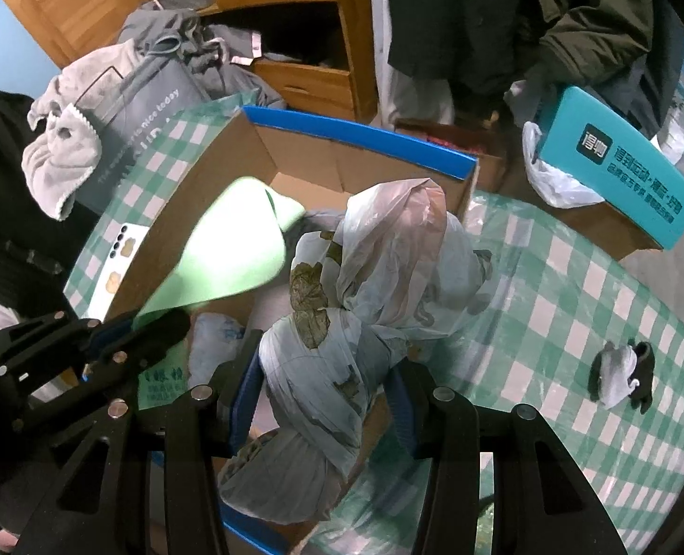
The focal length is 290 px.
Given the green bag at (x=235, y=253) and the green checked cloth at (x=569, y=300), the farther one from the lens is the green checked cloth.
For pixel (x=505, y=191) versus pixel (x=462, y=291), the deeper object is pixel (x=505, y=191).
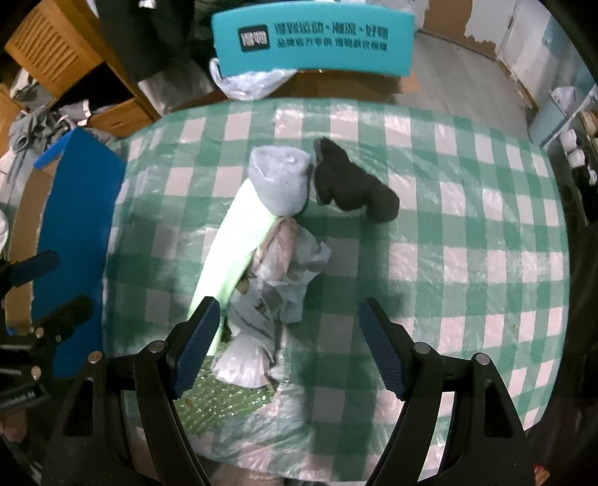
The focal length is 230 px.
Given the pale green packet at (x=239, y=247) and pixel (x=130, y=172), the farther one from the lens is pixel (x=130, y=172).
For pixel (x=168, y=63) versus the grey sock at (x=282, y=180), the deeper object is pixel (x=168, y=63).
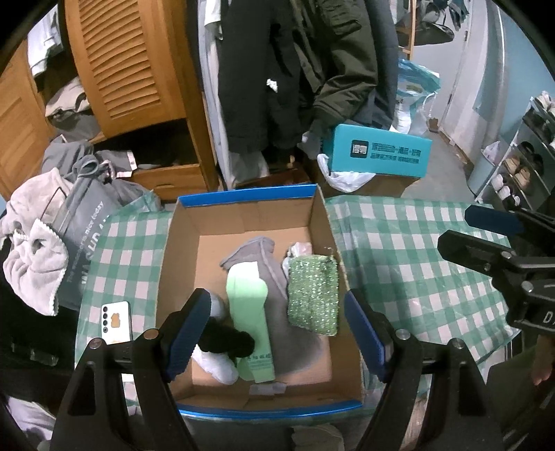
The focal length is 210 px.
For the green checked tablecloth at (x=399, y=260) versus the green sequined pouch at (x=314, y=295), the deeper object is the green checked tablecloth.
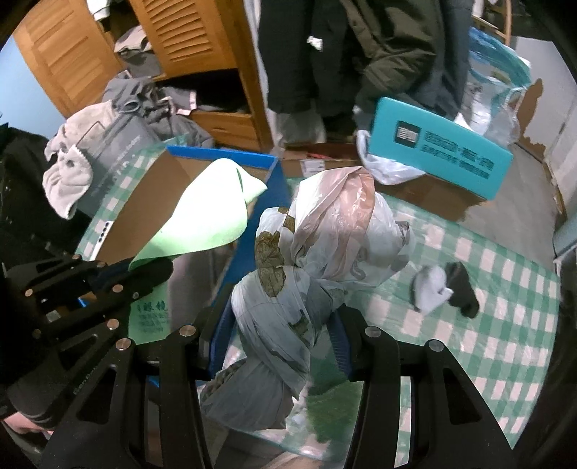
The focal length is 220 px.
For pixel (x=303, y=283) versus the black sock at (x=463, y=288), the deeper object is the black sock at (x=463, y=288).
